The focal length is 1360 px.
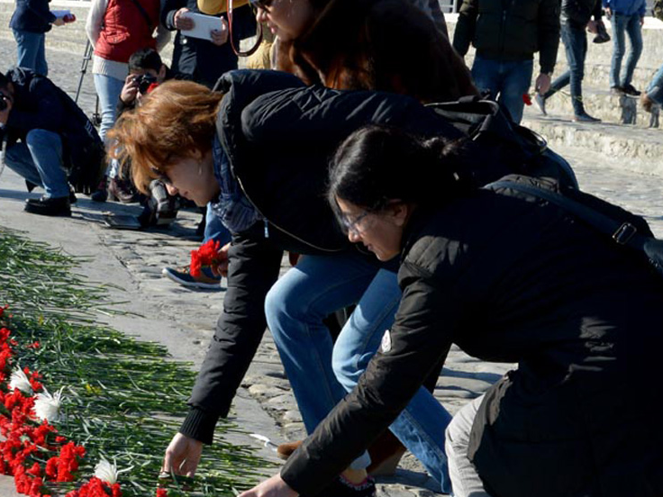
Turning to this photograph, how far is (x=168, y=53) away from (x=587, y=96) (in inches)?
666

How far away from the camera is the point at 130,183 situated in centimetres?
968

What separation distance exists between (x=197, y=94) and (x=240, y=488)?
46.7 inches

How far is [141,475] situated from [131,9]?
608 centimetres

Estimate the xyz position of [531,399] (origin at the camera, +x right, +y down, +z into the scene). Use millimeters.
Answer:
(418, 316, 2874)

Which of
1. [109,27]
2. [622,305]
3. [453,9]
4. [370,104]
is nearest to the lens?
[622,305]

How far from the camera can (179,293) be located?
732 centimetres

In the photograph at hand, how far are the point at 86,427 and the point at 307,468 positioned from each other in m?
1.52

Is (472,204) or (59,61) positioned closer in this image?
(472,204)

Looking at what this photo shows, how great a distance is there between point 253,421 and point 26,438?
972 millimetres

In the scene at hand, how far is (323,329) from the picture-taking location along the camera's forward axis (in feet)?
13.2

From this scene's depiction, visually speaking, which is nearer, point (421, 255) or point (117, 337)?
point (421, 255)

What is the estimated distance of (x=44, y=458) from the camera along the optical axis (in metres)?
4.18

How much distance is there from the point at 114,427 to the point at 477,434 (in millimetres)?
1733

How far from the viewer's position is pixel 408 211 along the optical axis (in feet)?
9.61

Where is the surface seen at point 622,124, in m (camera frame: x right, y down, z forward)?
(3.27, -1.39, 15.50)

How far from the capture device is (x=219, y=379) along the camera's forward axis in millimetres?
3655

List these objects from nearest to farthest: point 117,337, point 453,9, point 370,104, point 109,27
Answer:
point 370,104 < point 117,337 < point 109,27 < point 453,9

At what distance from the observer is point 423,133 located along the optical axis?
3.39m

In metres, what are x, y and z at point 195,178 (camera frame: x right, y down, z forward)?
(-0.37, -0.19, 3.74)

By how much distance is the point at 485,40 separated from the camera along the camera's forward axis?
32.2 ft

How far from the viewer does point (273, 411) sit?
521 centimetres

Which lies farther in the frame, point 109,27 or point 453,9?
point 453,9
